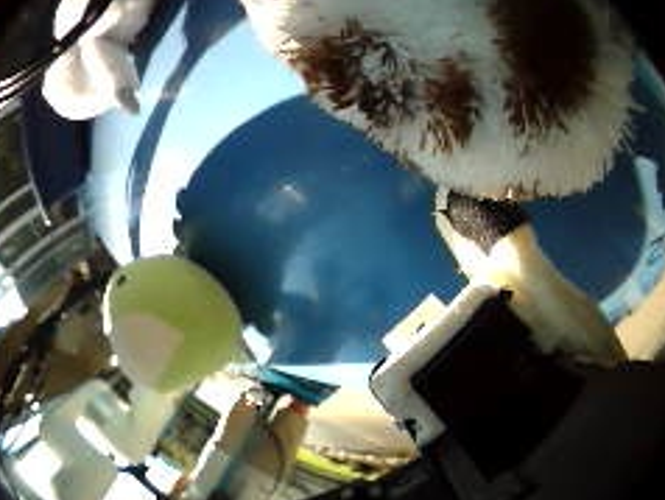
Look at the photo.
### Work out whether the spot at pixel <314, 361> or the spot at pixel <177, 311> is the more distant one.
spot at pixel <314, 361>

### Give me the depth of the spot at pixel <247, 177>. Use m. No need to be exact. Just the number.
0.11

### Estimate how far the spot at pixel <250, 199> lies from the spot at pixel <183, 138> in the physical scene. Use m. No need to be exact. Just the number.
0.07

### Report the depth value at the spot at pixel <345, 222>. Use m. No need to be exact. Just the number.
0.11

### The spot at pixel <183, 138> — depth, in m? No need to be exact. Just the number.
0.11

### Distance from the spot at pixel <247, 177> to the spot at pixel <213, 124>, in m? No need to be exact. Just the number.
0.04

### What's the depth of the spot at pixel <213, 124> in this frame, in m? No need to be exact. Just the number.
0.10

